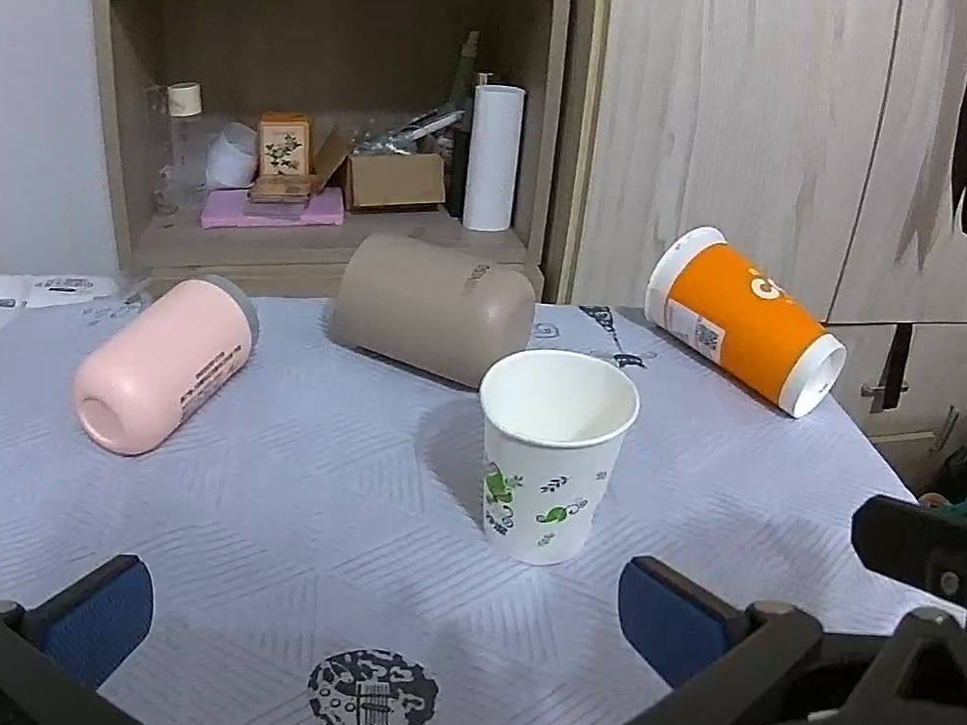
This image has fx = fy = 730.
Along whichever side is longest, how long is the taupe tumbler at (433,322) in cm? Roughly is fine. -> 12 cm.
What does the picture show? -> Several cups and tumblers rest on a table covered with a pale patterned cloth, with a robot's grippers in the foreground and wooden cabinets behind.
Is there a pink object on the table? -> Yes, a pink tumbler is lying on the table.
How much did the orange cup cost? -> I can't tell its price from the photo.
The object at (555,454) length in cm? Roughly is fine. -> Roughly 10 cm.
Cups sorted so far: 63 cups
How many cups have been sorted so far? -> 63 cups
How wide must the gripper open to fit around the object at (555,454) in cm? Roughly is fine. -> It measures about 6 cm.
